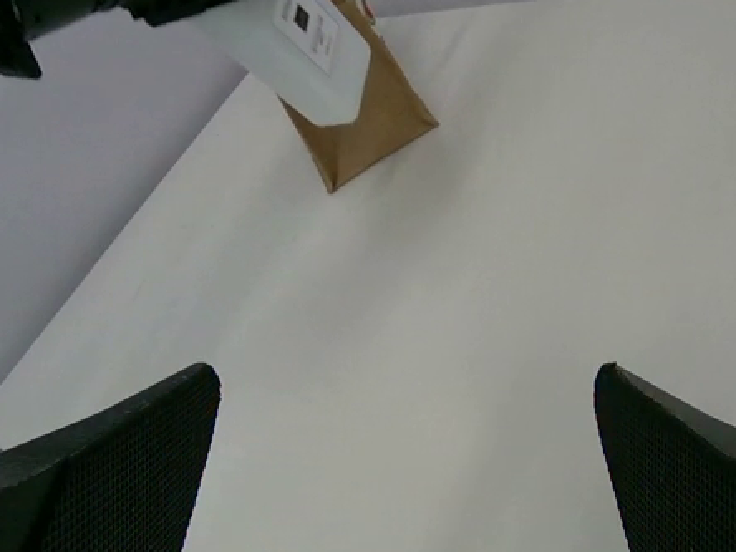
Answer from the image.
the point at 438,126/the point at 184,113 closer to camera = the point at 438,126
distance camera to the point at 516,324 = 0.485 meters
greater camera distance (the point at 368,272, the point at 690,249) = the point at 368,272
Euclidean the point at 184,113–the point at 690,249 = 0.741 meters
